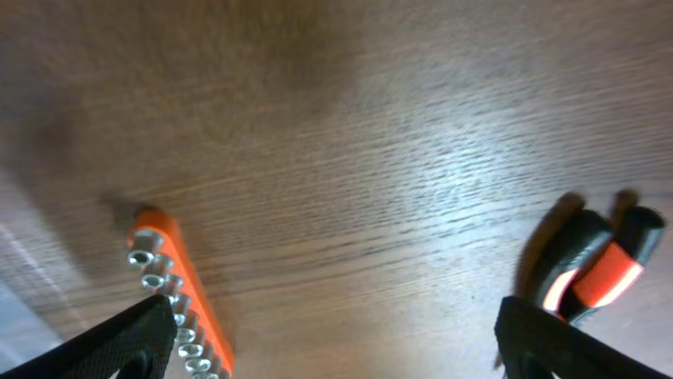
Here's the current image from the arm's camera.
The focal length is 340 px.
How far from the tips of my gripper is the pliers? 16.8 centimeters in a straight line.
